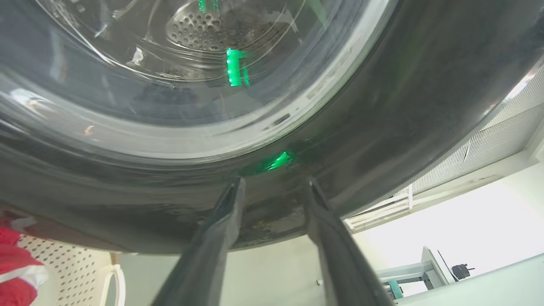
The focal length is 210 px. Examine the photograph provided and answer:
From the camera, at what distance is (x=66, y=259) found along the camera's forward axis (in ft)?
1.068
